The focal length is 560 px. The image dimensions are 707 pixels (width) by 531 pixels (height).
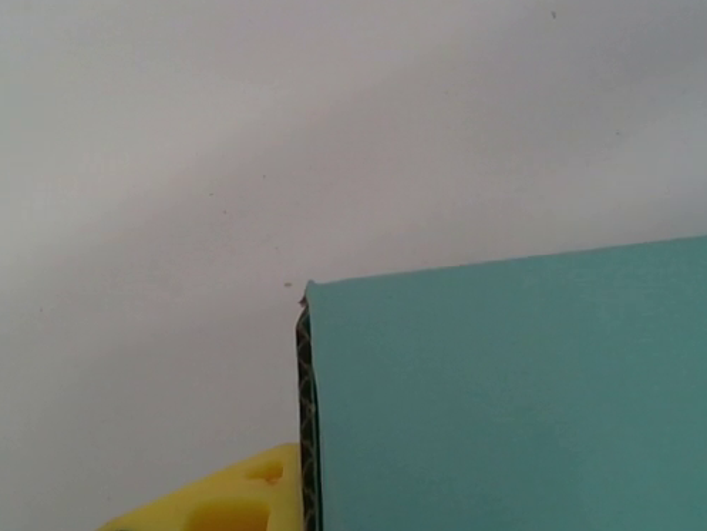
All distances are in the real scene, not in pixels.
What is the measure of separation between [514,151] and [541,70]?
0.187 ft

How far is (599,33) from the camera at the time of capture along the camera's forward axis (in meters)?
0.273

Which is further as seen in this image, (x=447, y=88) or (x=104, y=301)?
(x=447, y=88)

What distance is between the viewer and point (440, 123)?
0.234 m

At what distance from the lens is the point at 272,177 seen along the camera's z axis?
0.706 ft

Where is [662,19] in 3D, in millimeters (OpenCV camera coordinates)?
(152, -121, 280)

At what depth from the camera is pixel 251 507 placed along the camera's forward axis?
0.077 m

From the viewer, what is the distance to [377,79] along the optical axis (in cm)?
25.1

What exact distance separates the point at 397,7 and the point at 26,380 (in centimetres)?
24.1

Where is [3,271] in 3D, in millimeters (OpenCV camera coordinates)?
(-123, 2, 188)

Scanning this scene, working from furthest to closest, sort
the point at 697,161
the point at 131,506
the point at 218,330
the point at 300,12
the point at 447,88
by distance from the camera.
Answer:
the point at 300,12 > the point at 447,88 > the point at 697,161 > the point at 218,330 > the point at 131,506

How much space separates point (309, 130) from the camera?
23.1cm

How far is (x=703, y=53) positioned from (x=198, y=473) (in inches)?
11.01

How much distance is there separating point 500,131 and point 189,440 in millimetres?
167

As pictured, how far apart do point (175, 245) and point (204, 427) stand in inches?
2.71

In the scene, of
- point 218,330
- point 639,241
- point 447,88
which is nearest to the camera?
point 218,330

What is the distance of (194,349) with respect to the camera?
171 mm

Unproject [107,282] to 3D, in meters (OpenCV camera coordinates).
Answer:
(-0.084, 0.006, 0.186)

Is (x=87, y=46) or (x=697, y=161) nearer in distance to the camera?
(x=697, y=161)

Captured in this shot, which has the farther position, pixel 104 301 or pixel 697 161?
pixel 697 161

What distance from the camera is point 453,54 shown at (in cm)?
26.2

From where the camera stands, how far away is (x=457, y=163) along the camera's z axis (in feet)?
0.724
